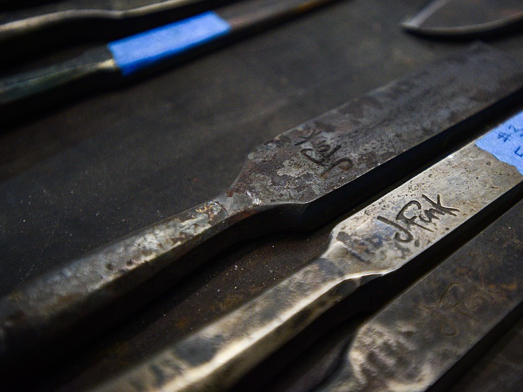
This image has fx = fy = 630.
Along the viewing direction, how far away is the blue painter's tape located at <165, 41>?
1) 0.658m
2) 0.231m
3) 0.328m
4) 0.464m
2
Please estimate how far the blue painter's tape located at <165, 41> lies from the spot at pixel <447, 238>.
1) 0.263m
2) 0.126m
2
Say whether the spot at pixel <182, 67> sits closer to the lens than the spot at pixel <11, 315> does.
1) No
2) Yes
1
Give the depth of the spot at pixel <276, 122> relative to the camera.
1) 0.151m
2) 0.214m
2
